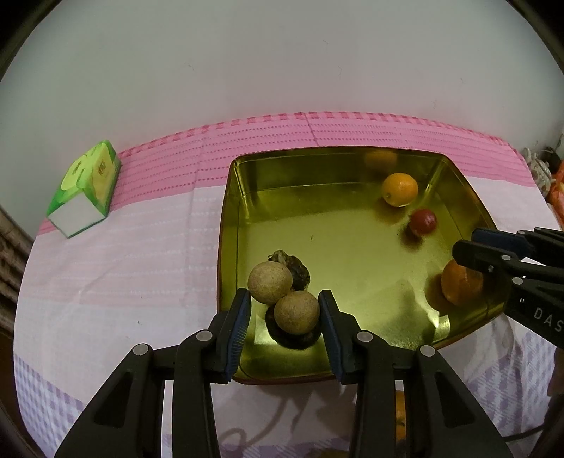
**Question:** How wide does the hand have to open to take the small olive-brown round fruit at (269,283)? Round it.
**Answer:** About 1 inch.

**Question:** Which lies at a shorter distance from the camera: the dark fruit at (423,220) or the small olive-brown round fruit at (269,283)?
**Answer:** The small olive-brown round fruit.

